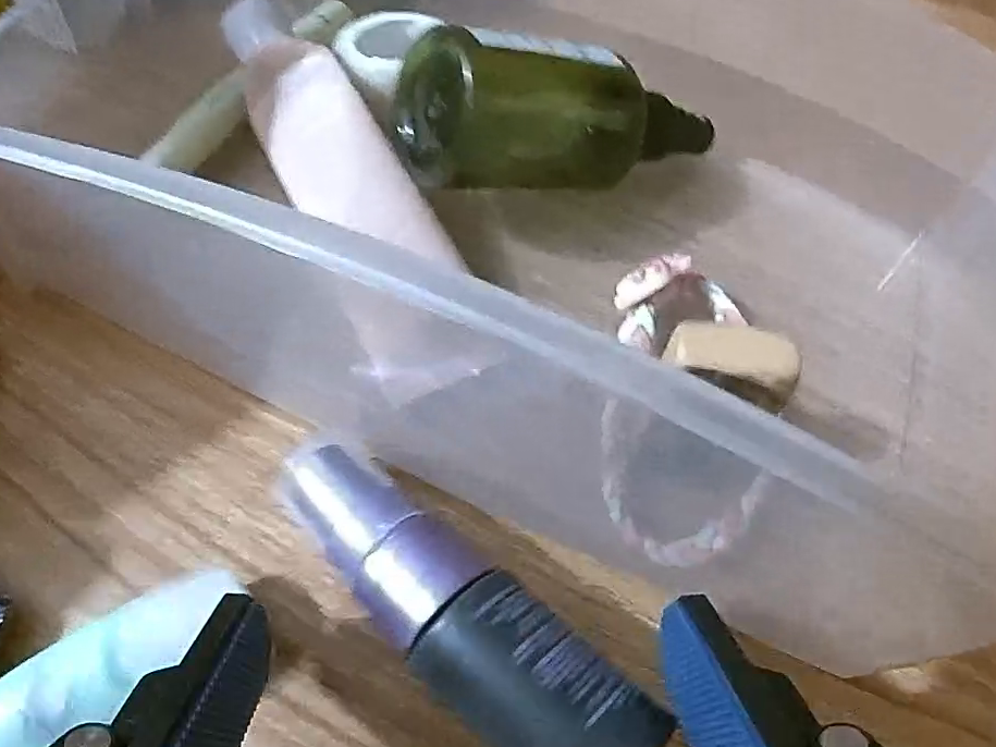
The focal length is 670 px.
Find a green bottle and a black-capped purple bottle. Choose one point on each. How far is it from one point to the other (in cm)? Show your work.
Green bottle: at (488, 106), depth ≈ 13.5 cm
Black-capped purple bottle: at (549, 706), depth ≈ 10.2 cm
Difference in the image plane ≈ 11.7 cm
Depth difference = 13.5 − 10.2 = 3.3 cm
Straight-line distance = √(difference in the image plane² + depth difference²) = √(11.7² + 3.3²) = 12.2 cm
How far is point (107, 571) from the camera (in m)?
0.138
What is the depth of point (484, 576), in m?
0.116
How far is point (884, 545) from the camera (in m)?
0.071
